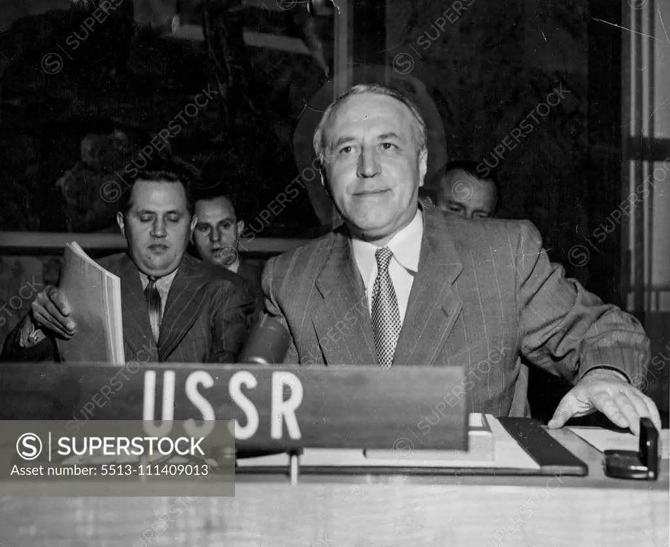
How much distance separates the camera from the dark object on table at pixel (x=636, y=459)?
about 1.33 meters
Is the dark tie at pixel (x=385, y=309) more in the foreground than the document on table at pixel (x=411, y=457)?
no
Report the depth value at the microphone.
about 1.49 meters
